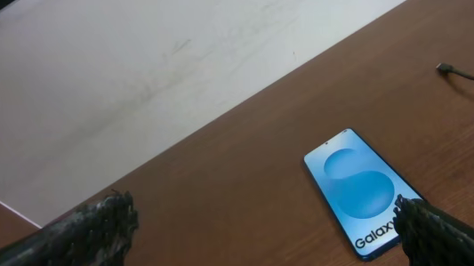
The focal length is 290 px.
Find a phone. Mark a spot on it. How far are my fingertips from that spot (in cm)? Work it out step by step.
Where the fingertips would meet: at (268, 211), depth: about 9.5 cm
Phone: at (361, 184), depth: about 29.5 cm
Forward = object depth - fingertip depth = 29.5 - 9.5 = 20.0 cm
Right of the fingertips: about 9.3 cm
Down from the fingertips: about 4.3 cm
Distance = sqrt(forward^2 + right^2 + down^2) = sqrt(20.0^2 + 9.3^2 + 4.3^2) = 22.5 cm
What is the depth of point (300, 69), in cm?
62.7
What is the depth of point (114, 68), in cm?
56.6
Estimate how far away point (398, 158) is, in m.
0.31
